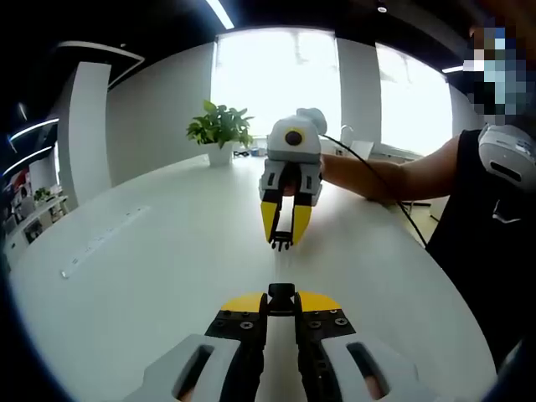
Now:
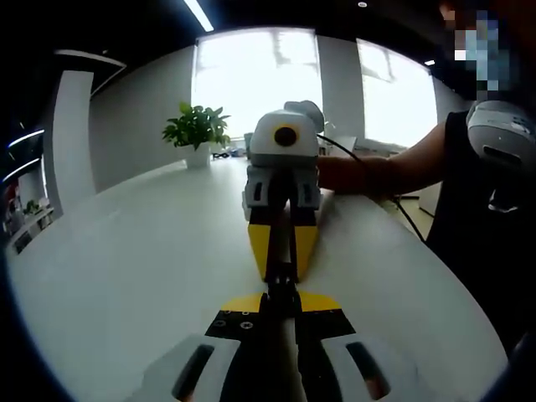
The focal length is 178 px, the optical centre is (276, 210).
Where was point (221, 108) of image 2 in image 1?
[245, 109]
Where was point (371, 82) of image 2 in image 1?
[388, 87]
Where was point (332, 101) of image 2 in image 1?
[351, 105]
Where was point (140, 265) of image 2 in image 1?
[188, 259]
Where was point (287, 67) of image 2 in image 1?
[306, 68]
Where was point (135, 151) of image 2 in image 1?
[152, 143]
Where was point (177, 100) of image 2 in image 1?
[198, 97]
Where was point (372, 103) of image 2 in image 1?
[389, 108]
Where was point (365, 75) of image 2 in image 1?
[383, 80]
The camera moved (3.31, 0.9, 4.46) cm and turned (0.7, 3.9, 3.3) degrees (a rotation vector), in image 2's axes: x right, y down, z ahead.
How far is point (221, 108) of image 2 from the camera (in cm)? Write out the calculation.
Same point in image 1: (245, 109)
Lens distortion: too large to triangulate
Estimated depth ≈ 75.9 cm
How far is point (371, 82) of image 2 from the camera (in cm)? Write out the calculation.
Same point in image 1: (388, 87)
Lens distortion: too large to triangulate
Estimated depth ≈ 176.8 cm
